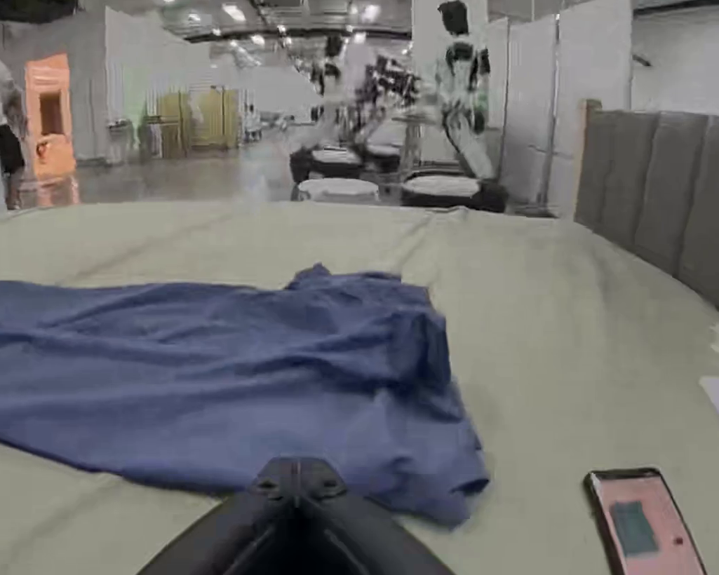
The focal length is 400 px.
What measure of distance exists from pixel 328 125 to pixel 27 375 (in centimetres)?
384.3

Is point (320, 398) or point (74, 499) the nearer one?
point (74, 499)

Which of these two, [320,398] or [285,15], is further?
[285,15]

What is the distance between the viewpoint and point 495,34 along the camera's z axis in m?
3.79

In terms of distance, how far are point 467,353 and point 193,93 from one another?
8.19 metres

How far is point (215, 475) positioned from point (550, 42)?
3.82 meters

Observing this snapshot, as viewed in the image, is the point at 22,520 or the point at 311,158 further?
the point at 311,158

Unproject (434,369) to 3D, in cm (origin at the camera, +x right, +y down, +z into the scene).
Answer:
(6.4, 6.8, 33.1)

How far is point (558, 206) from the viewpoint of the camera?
3.02 m

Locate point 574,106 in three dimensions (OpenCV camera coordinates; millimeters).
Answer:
(1697, -1375, 2618)

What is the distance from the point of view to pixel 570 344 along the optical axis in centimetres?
44.6

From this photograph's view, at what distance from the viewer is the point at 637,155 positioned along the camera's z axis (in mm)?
795

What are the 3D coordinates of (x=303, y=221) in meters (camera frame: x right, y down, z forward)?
(-0.126, -0.150, 0.890)

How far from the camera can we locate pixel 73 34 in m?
4.88

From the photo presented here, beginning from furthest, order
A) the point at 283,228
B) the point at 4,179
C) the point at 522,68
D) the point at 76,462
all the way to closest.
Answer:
1. the point at 522,68
2. the point at 4,179
3. the point at 283,228
4. the point at 76,462

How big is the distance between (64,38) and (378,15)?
20.047 feet

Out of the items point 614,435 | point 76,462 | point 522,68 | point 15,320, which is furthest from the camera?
point 522,68

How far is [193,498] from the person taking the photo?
0.731ft

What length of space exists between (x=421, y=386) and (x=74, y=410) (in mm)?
295

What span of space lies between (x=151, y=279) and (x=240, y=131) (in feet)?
24.74

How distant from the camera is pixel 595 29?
7.082 feet

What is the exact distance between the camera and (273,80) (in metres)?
6.84

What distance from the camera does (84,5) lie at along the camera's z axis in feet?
16.61
